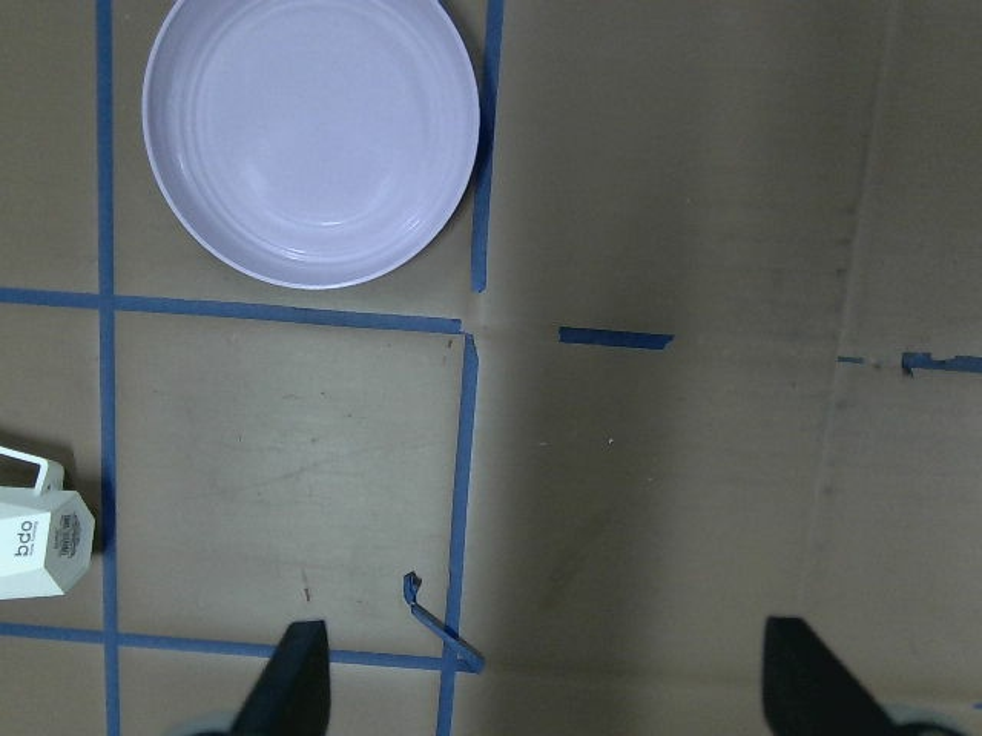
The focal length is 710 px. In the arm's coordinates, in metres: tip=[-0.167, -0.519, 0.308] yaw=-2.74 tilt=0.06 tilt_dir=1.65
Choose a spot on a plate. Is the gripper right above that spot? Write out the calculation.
Plate: pixel (312, 126)
Going straight down, the gripper lands at: (522, 382)
Offset right in the image: about -0.128 m
Offset up in the image: about 0.163 m
Image right, in the arm's axes = (cos(yaw), sin(yaw)) = (cos(-2.74), sin(-2.74)) = (-0.920, -0.391)
Image up, in the arm's axes = (-sin(yaw), cos(yaw)) = (0.391, -0.920)
Move = offset right * image right + offset up * image up = -0.128 * (-0.920, -0.391) + 0.163 * (0.391, -0.920) = (0.181, -0.100) m
Goal = tip + move = (-0.167, -0.519) + (0.181, -0.100) = (0.014, -0.619) m
Length of the move = sqrt(0.181^2 + (-0.100)^2) = 0.207 m
Lined up (within 0.02 m)? 0.207 >= 0.02, so no
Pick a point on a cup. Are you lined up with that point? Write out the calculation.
Cup: pixel (46, 520)
Going straight down, the gripper lands at: (522, 382)
Offset right in the image: about -0.292 m
Offset up in the image: about -0.073 m
Image right, in the arm's axes = (cos(yaw), sin(yaw)) = (cos(-2.74), sin(-2.74)) = (-0.920, -0.391)
Image up, in the arm's axes = (-sin(yaw), cos(yaw)) = (0.391, -0.920)
Move = offset right * image right + offset up * image up = -0.292 * (-0.920, -0.391) + (-0.073) * (0.391, -0.920) = (0.240, 0.181) m
Goal = tip + move = (-0.167, -0.519) + (0.240, 0.181) = (0.073, -0.338) m
Length of the move = sqrt(0.240^2 + 0.181^2) = 0.301 m
Lined up (within 0.02 m)? 0.301 >= 0.02, so no
